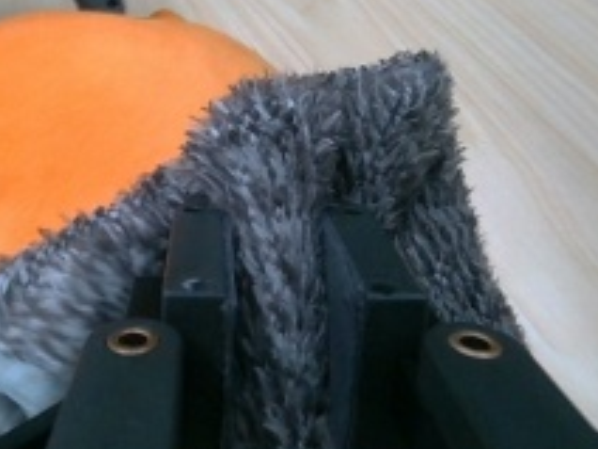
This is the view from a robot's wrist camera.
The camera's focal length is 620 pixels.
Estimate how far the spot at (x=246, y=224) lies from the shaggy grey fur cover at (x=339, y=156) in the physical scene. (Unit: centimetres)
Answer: 1.8 centimetres
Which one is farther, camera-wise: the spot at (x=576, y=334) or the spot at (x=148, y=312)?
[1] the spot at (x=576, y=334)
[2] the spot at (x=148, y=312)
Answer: [1]
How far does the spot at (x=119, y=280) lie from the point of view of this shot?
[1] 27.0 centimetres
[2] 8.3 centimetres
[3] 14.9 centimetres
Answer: [2]
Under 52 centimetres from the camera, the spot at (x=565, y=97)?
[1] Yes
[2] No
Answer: [1]
